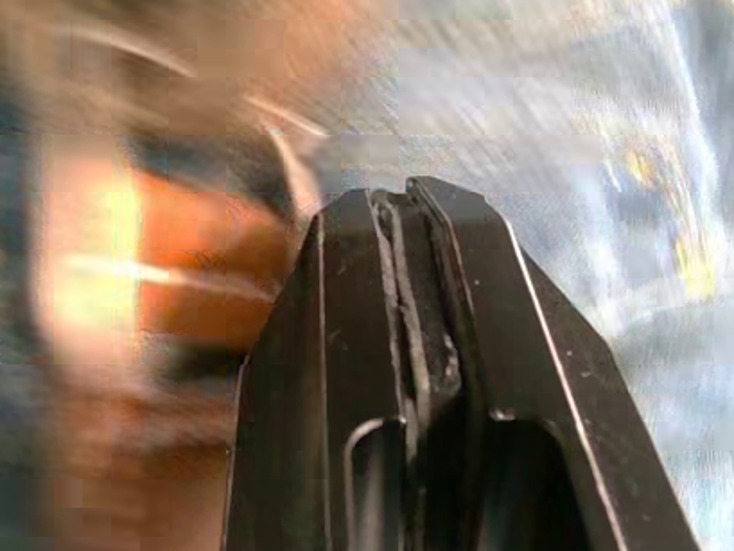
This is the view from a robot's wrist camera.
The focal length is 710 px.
Seen from the camera, the spot at [542, 221] lies further off than the spot at [569, 327] by about 76 mm.
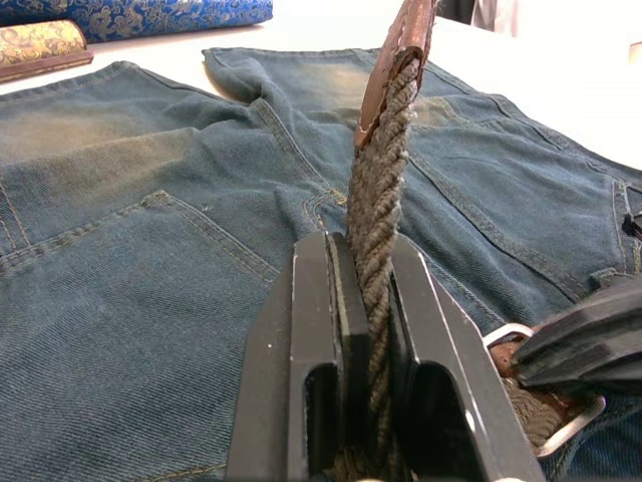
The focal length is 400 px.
Seen from the camera, the spot at [527, 129] lies further off than the spot at [66, 335] by about 209 mm.
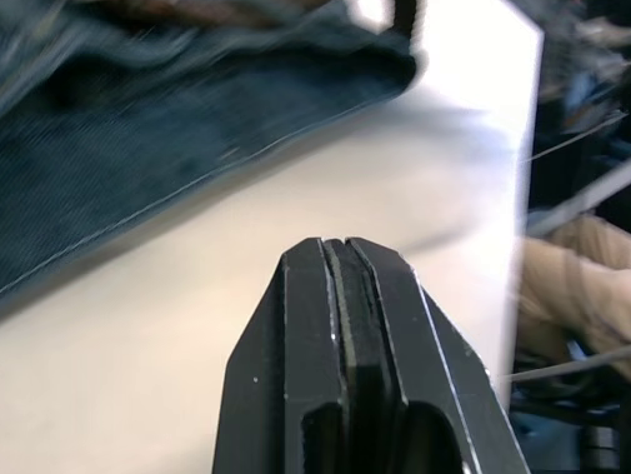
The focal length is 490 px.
Seen from the camera, the spot at [462, 209] lies further off than the spot at [50, 170] by about 148 mm.
